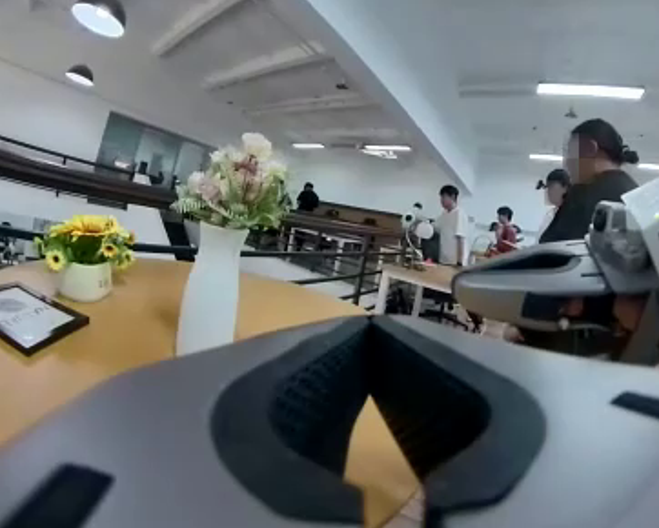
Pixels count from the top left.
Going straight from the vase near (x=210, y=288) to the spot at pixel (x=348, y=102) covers 16.2ft.
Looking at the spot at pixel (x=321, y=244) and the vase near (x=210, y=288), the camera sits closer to the vase near (x=210, y=288).
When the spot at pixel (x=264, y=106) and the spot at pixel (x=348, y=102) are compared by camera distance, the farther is the spot at pixel (x=264, y=106).
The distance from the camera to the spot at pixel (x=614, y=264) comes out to 0.4ft.
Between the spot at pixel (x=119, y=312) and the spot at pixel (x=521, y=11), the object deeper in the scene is the spot at pixel (x=521, y=11).
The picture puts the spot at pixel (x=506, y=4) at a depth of 5.1ft.
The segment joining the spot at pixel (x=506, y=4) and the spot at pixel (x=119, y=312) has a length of 11.6ft.
